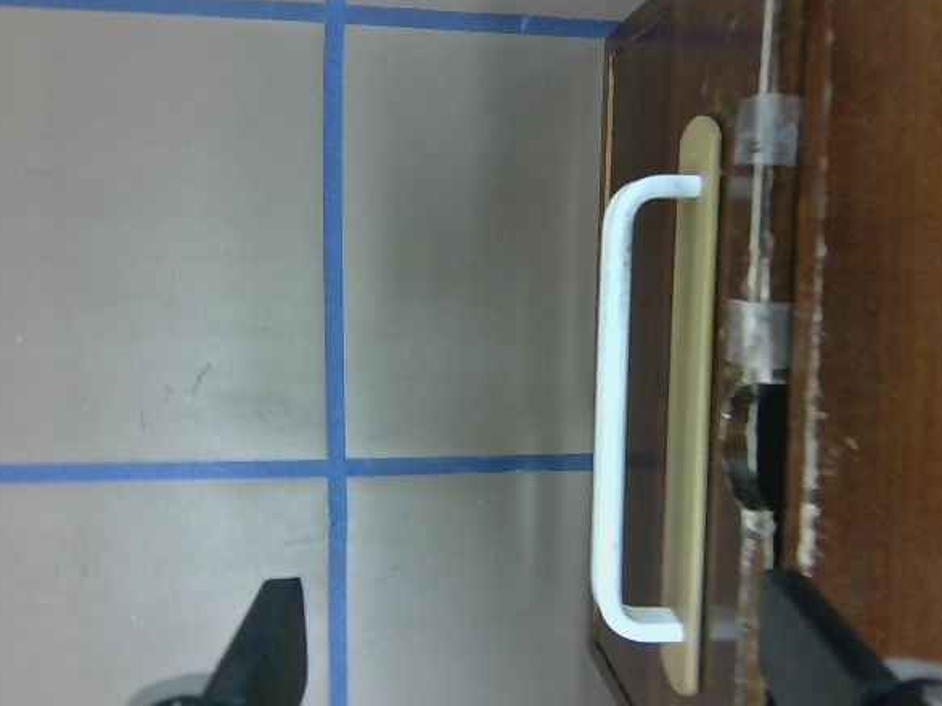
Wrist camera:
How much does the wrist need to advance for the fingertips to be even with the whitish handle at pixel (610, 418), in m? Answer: About 0.101 m.
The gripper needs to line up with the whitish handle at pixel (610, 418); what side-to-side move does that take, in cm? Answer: Right 3.6 cm.
